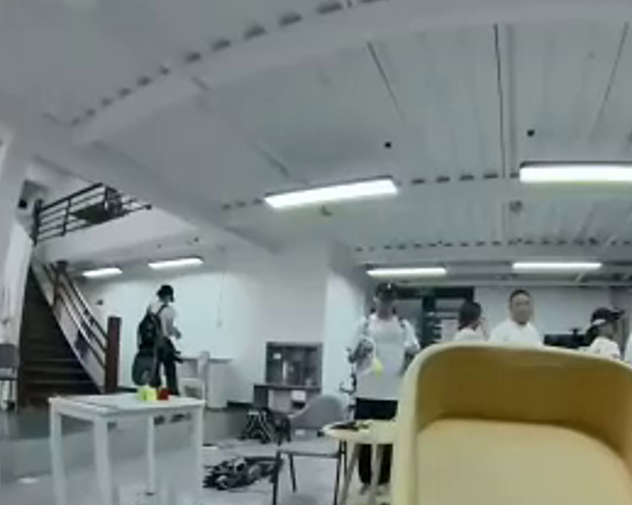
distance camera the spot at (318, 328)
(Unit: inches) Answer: roughly 194.2 inches
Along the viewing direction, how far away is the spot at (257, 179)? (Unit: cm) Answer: roughly 427.4 centimeters
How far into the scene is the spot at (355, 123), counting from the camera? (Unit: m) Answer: roughly 3.120 meters
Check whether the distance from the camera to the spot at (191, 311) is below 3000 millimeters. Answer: no
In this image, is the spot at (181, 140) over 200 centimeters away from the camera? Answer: yes
